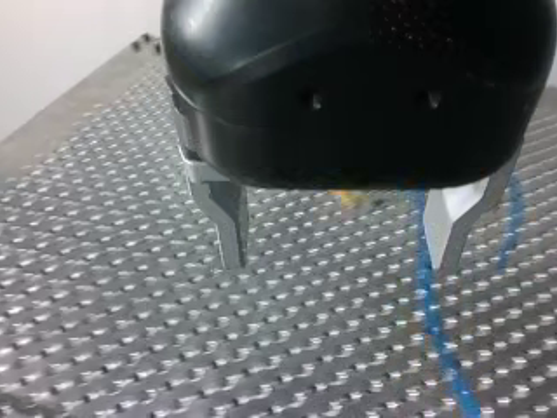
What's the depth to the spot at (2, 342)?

32.7 cm

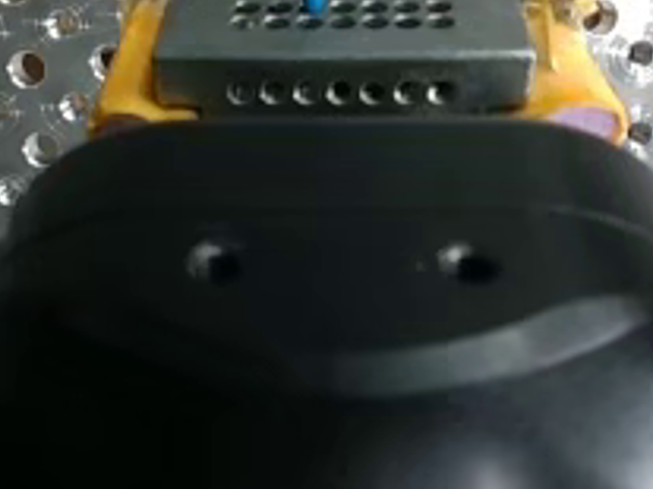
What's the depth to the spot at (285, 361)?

7.2 cm

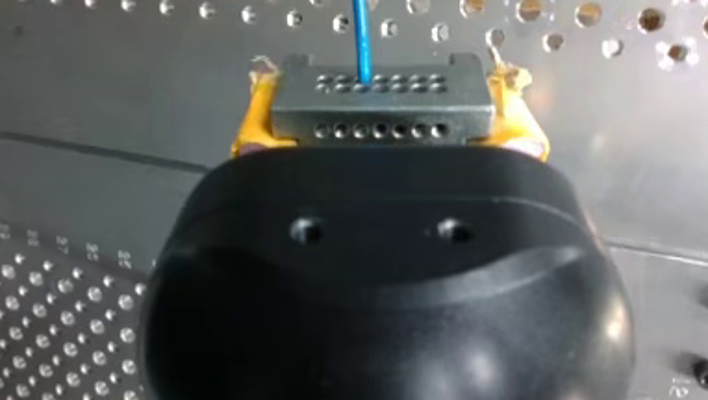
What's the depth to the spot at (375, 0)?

21.3 cm

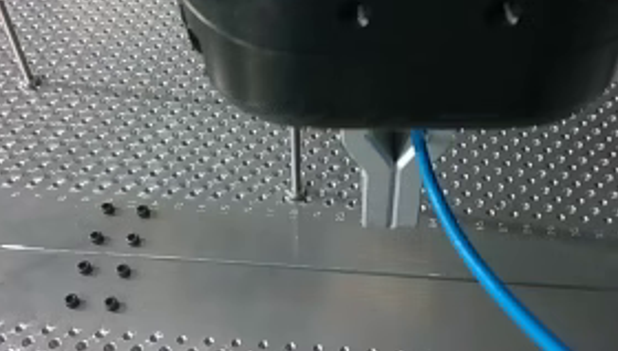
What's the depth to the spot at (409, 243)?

55.6 cm

